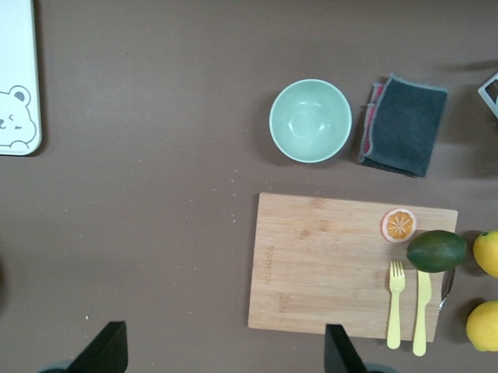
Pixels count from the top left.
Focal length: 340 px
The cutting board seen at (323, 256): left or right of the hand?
right

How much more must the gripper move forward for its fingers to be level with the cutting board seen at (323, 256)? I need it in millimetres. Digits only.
392

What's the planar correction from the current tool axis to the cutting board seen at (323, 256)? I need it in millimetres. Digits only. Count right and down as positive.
135, 64

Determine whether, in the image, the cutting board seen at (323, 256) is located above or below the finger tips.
above

